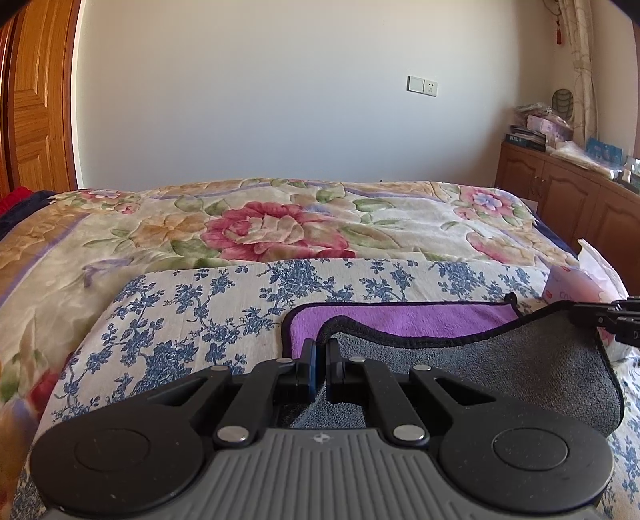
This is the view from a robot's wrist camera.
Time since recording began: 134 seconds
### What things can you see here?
I can see a black gripper, a grey and purple cloth, a blue-and-white floral cloth, a flowery bedspread, a wall switch plate, a wooden cabinet, a curtain and a wooden door.

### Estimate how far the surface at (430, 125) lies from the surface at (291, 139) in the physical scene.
28.6 inches

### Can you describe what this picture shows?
A black gripper holds a grey and purple cloth with black edging over a bed covered in floral fabrics, with a pale wall and wooden furniture behind it.

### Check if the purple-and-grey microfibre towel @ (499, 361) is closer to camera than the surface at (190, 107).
yes

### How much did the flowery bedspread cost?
I can't tell its price from the photo.

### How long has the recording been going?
It has been going for 134 seconds.

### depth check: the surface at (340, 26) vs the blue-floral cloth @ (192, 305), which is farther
the surface at (340, 26)

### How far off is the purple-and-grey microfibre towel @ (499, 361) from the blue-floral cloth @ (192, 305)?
11.5 inches

